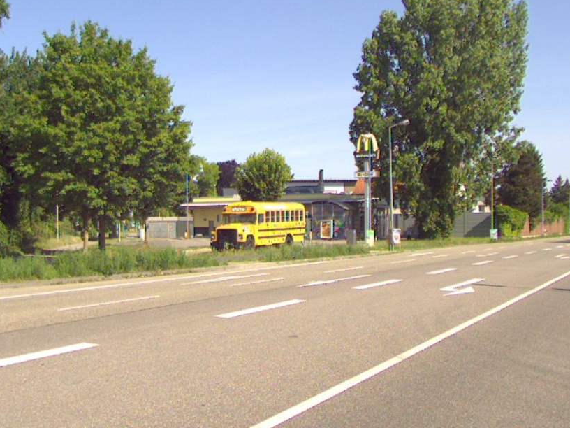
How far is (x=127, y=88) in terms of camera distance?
1084 inches

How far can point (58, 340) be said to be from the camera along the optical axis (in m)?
7.60

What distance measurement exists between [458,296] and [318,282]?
326 centimetres

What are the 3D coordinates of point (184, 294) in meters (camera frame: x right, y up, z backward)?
(-1.99, -1.53, -13.44)

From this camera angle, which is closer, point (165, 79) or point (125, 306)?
point (125, 306)

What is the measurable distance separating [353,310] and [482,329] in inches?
84.1

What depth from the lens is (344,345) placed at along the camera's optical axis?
8439 mm

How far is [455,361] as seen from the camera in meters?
7.67

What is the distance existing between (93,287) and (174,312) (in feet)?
18.9

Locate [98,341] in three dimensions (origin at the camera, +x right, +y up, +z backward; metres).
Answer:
(-2.21, -1.45, -7.86)

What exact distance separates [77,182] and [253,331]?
18.3 m

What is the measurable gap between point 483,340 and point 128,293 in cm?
727

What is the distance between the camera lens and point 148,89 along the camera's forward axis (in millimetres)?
26767

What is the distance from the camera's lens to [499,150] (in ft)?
241

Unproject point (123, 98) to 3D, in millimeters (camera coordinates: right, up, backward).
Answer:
(-6383, 4359, -26505)

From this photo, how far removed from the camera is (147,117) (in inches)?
1073

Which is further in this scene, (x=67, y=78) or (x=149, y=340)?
(x=67, y=78)

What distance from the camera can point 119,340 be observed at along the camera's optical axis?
7.93 m

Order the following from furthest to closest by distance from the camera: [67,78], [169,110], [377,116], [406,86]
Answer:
[406,86]
[377,116]
[169,110]
[67,78]

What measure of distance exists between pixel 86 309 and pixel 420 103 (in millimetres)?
61230

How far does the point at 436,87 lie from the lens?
68682 mm

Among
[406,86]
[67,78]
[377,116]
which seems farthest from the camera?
[406,86]

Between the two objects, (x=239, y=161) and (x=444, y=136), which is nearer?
(x=239, y=161)
